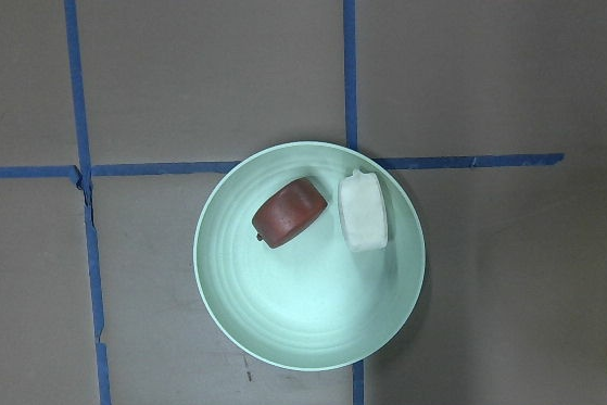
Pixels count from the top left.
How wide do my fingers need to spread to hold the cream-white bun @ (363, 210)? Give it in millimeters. ~37 millimeters
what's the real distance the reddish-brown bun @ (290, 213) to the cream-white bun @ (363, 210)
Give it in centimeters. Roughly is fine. ~6 centimeters
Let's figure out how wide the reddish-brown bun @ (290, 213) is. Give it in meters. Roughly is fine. ~0.04 meters
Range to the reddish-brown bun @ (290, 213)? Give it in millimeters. ~410 millimeters
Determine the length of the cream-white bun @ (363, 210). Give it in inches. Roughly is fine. ~3 inches
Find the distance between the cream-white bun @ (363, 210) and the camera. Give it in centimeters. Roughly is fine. ~41 centimeters
